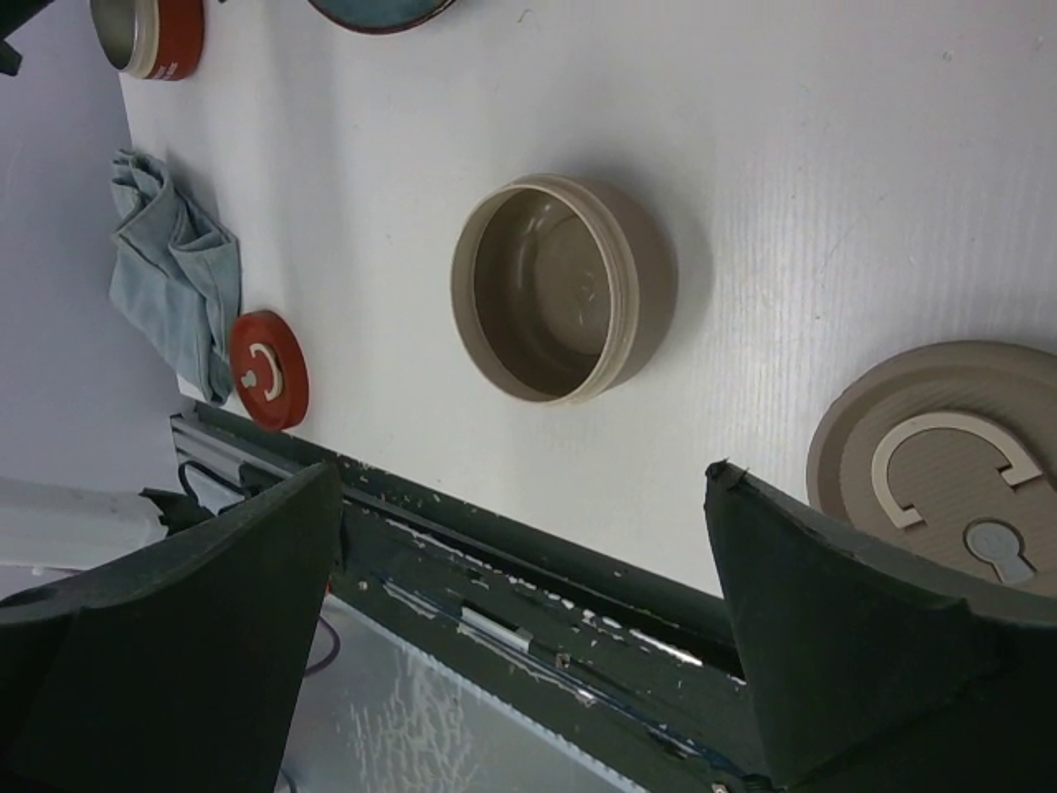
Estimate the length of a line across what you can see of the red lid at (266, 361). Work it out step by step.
Real size ≈ 11.2 cm
Opposite edges: (254, 312), (284, 429)
Size in the image = sqrt((284 - 254)^2 + (429 - 312)^2) = 121 px
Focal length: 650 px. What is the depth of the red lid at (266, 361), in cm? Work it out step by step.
Depth = focal length * real size / size in the image = 650 * 11.2 / 121 = 60.2 cm
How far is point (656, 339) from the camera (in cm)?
32.3
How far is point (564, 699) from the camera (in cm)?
44.5
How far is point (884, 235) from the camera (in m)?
0.25
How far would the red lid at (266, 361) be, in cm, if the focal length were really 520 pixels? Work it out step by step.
Depth = focal length * real size / size in the image = 520 * 11.2 / 121 = 48.1 cm
